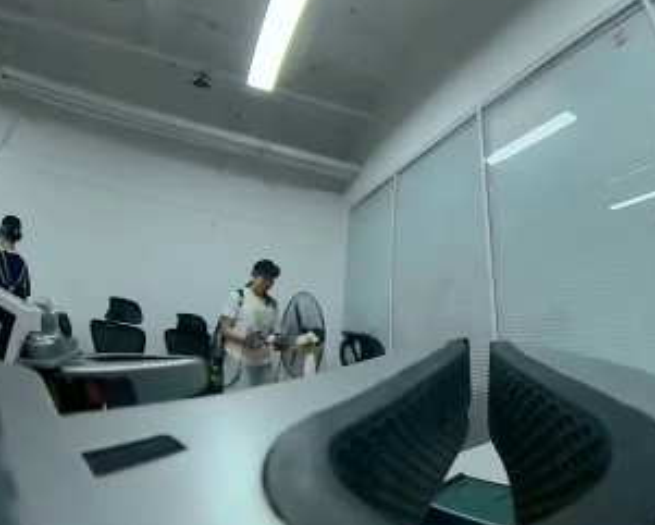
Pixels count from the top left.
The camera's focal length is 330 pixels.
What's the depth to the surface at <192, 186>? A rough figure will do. approx. 3.90 m
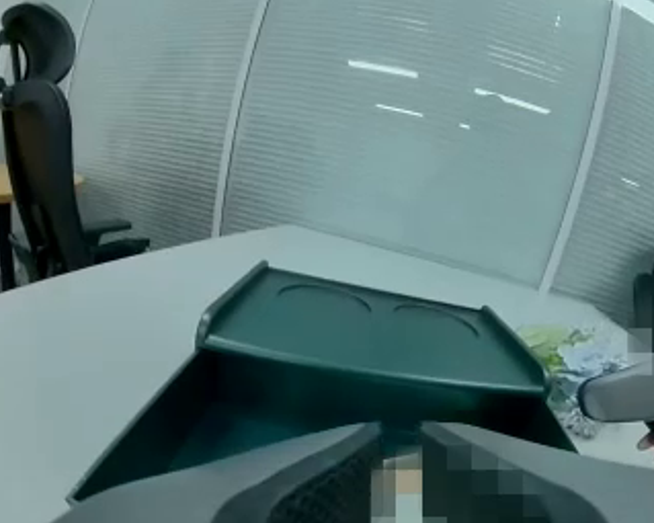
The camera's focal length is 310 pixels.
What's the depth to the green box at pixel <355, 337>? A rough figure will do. approx. 0.23 m
